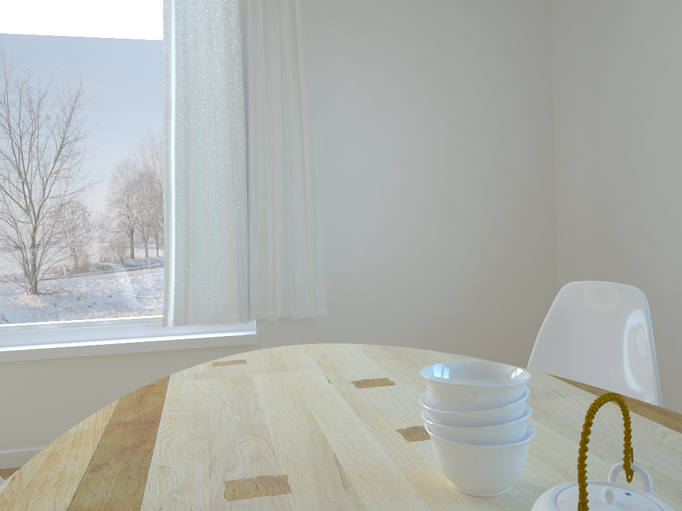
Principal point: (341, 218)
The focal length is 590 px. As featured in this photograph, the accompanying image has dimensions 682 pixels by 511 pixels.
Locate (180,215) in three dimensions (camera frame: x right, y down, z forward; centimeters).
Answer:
(-76, -1, 279)

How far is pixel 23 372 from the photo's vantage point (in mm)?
2715

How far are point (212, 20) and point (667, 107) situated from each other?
2.10 metres

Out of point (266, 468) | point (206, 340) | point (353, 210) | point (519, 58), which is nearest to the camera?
point (266, 468)

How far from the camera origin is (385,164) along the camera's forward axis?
312 cm

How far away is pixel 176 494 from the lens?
0.82 m

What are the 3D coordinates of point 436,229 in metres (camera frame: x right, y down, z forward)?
(0.52, 0.06, 3.18)

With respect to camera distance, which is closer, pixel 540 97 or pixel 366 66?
pixel 366 66

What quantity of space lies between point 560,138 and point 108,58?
242 centimetres

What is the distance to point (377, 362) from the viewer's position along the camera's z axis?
1.53 meters

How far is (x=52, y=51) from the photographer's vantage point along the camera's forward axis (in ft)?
9.31

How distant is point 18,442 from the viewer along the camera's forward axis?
107 inches

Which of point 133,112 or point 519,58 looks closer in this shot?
point 133,112

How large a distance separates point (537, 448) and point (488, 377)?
18 centimetres

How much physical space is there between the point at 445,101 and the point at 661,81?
1041mm

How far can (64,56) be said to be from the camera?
2848mm

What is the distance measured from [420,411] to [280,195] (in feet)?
6.12

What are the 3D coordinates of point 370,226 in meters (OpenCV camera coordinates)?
(0.16, 0.04, 3.09)

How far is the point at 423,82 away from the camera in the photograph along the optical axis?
3.16 m

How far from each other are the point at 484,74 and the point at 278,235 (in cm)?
145

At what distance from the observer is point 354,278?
3071 millimetres

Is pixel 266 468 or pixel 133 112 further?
pixel 133 112

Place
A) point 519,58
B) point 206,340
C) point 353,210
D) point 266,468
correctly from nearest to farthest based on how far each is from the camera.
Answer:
point 266,468 < point 206,340 < point 353,210 < point 519,58
